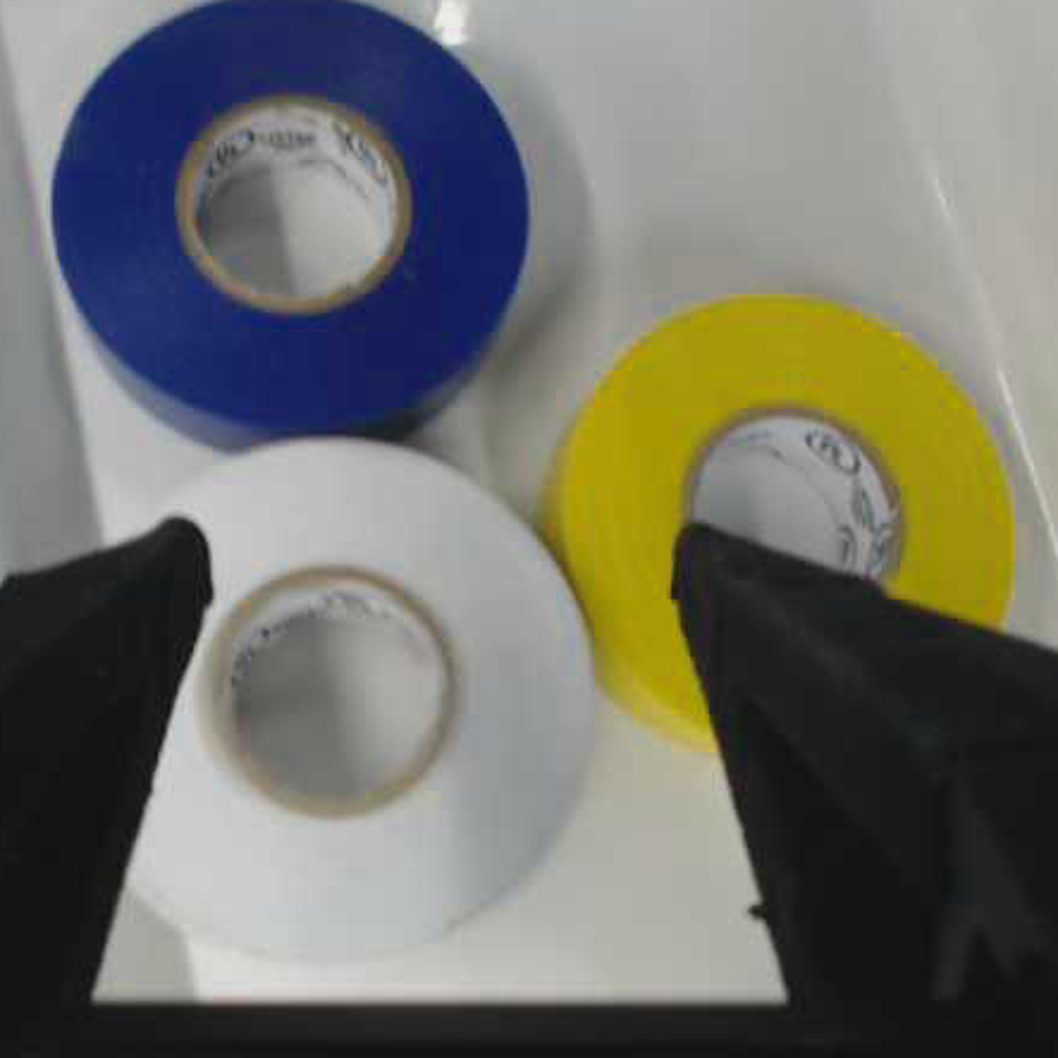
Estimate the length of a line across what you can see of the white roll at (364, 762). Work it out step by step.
True span ≈ 7.4 cm
Edge pixels: (345, 961), (396, 448)
Span in pixels = √((396 - 345)² + (961 - 448)²) = 516 px
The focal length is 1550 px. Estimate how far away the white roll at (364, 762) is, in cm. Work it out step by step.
Distance from the camera = focal length × true span / span in pixels = 1550 × 7.4 / 516 = 22.2 cm
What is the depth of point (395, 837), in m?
0.22
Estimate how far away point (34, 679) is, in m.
0.11
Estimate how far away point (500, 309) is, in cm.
24.2
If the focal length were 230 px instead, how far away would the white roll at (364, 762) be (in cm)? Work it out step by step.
Distance from the camera = focal length × true span / span in pixels = 230 × 7.4 / 516 = 3.3 cm
